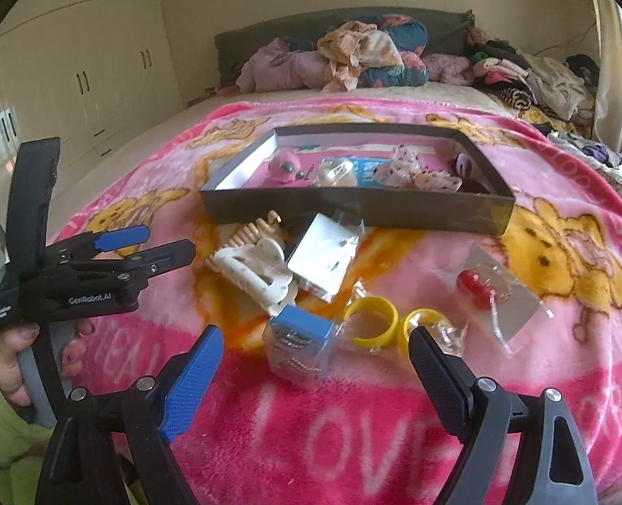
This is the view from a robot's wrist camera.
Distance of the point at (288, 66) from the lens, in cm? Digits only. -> 116.0
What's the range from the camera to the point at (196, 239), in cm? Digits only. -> 26.1
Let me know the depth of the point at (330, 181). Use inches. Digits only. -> 9.7
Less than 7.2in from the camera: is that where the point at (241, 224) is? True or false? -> false
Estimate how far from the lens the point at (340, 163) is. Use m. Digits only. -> 0.255
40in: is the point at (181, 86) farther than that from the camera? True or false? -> true
